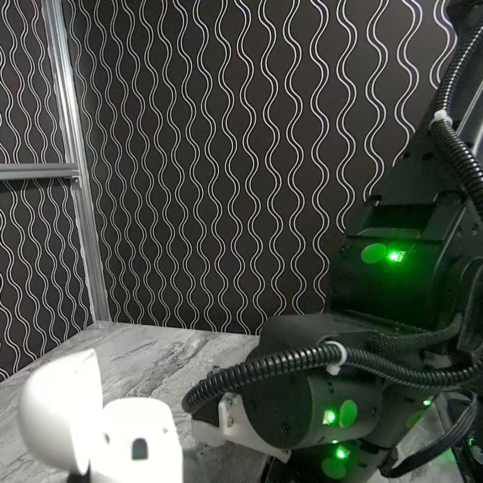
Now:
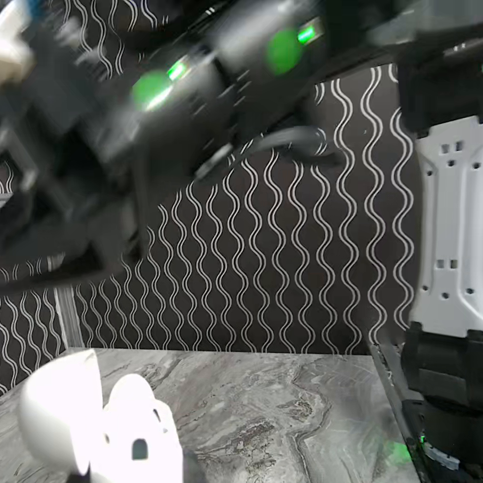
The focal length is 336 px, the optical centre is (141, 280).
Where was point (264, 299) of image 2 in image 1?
[300, 284]
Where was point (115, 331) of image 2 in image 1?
[143, 306]
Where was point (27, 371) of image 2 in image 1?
[55, 340]
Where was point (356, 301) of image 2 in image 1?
hidden
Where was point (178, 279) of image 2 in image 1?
[211, 258]
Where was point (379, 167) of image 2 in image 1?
hidden
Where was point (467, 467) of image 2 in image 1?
out of view
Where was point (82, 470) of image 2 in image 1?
on the gripper
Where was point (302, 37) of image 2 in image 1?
out of view
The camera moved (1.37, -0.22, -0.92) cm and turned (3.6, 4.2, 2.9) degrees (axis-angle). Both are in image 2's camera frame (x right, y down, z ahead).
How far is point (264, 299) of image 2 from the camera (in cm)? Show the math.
Same point in image 1: (300, 284)
Lens distortion: small
Without the rotation = (300, 284) rotated by (-3.6, -4.2, -2.9) degrees = (272, 297)
Shift in x = 272 − 264 = 8 px, too small to triangulate
Estimated depth ≈ 72.5 cm
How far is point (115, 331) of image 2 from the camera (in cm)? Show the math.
Same point in image 1: (143, 306)
Lens distortion: small
Without the rotation = (143, 306) rotated by (-3.6, -4.2, -2.9) degrees = (120, 328)
Shift in x = 120 − 115 = 5 px, too small to triangulate
Estimated depth ≈ 92.8 cm
